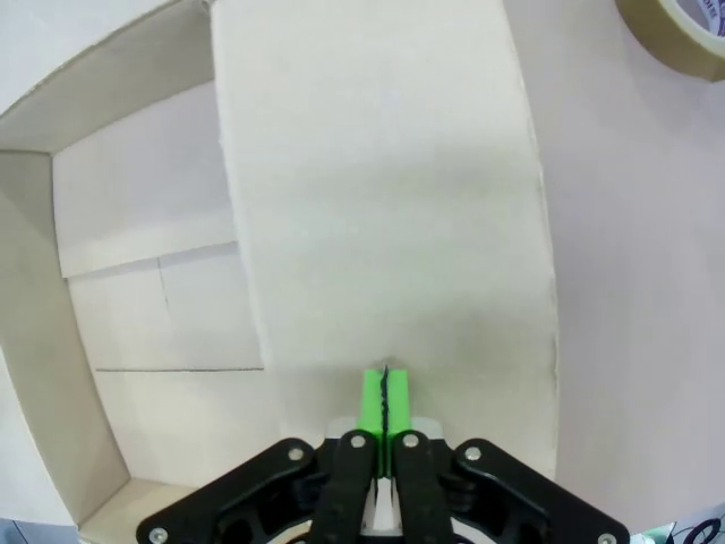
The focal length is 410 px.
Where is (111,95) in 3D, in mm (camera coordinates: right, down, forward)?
(-183, -136, 233)

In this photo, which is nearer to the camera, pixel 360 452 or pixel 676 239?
pixel 360 452

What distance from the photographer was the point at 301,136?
160 mm

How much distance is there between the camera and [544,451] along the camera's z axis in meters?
0.167

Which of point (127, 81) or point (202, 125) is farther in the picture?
point (202, 125)

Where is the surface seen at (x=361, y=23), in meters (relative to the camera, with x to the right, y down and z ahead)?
(0.000, -0.110, 0.148)

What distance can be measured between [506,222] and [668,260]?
7.05 inches

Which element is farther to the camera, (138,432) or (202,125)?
(138,432)

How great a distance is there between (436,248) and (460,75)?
0.237 feet

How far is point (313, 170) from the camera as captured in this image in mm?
162

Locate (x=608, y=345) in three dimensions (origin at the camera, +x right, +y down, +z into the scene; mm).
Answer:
(176, 45, 249)

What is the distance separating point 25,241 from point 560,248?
1.400 ft

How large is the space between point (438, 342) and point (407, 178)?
0.069 meters

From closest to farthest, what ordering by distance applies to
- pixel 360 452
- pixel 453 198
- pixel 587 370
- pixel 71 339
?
pixel 360 452 < pixel 453 198 < pixel 587 370 < pixel 71 339

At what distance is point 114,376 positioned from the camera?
0.322m

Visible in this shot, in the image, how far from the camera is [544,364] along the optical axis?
0.527 feet

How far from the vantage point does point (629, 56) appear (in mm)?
210

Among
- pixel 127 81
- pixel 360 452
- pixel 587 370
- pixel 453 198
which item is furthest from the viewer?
pixel 587 370

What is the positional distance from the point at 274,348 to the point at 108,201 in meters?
0.230

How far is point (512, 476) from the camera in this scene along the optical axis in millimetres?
87

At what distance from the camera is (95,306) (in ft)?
1.025

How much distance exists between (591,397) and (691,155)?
195 millimetres

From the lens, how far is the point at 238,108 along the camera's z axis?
16.3 centimetres
